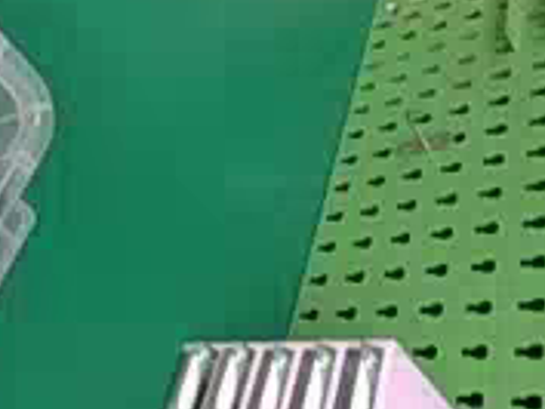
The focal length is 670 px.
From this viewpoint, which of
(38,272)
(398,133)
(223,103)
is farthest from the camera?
(398,133)

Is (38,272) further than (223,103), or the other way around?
(223,103)

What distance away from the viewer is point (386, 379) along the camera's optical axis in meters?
0.527

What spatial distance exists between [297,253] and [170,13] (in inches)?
13.14

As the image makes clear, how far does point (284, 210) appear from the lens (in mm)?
846

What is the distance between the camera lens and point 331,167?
0.960 meters

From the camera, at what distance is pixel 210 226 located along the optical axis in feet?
2.371

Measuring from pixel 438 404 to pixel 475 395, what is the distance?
70mm

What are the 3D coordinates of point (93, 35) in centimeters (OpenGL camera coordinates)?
(-17.1, 16.2, -61.8)

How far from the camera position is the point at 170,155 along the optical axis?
2.248ft

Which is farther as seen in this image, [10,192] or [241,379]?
[241,379]

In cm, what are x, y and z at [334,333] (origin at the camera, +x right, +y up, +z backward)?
(6.7, -14.8, -77.5)

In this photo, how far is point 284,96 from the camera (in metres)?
0.885

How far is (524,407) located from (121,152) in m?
0.439

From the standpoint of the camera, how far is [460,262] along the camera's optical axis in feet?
2.453

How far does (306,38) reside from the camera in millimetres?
953

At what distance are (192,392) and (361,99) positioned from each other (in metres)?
0.573

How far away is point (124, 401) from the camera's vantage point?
0.588 metres

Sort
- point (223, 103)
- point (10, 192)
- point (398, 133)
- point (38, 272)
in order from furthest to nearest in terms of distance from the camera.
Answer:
point (398, 133), point (223, 103), point (38, 272), point (10, 192)

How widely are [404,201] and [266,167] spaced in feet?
0.580

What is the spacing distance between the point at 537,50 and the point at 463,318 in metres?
0.395

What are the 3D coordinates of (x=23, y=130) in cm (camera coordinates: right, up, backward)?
(-15.0, 4.5, -38.5)

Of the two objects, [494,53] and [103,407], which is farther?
[494,53]
